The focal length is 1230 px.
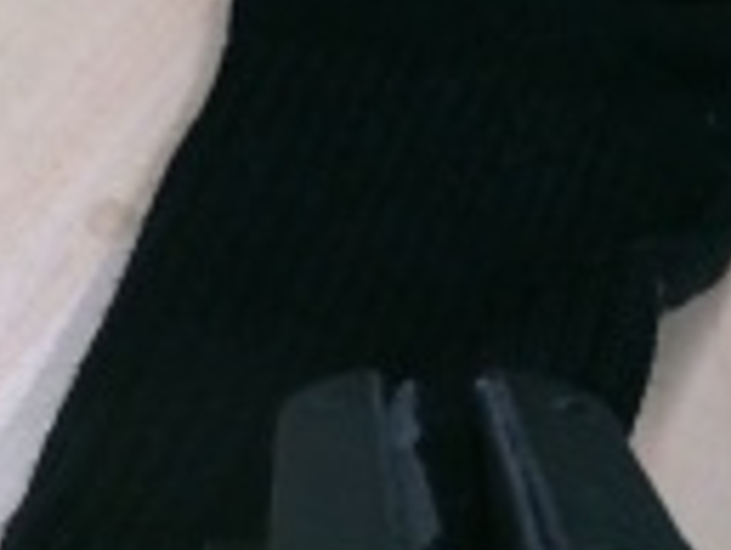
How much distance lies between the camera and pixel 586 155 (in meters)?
0.170

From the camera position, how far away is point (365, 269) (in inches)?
5.74

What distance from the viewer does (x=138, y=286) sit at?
139 mm

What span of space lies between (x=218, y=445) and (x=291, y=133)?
0.054 meters

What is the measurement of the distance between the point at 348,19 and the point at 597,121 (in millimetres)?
37

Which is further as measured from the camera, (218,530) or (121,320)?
(121,320)

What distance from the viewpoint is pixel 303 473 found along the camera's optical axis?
0.085 meters

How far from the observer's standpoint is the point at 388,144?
16.3 cm

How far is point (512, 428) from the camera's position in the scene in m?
0.093

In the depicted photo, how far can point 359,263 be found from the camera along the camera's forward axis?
5.77 inches

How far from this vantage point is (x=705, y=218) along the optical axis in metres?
0.170

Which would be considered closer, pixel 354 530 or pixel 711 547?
pixel 354 530

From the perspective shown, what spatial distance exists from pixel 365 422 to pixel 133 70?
3.36 inches

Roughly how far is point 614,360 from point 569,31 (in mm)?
59

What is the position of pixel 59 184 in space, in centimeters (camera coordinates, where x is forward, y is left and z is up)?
(15.0, 3.7, 1.1)

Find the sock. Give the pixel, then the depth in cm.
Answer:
(478, 59), 17.6 cm

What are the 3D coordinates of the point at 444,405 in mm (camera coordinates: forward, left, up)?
(131, -8, -14)

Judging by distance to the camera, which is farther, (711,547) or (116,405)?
(711,547)
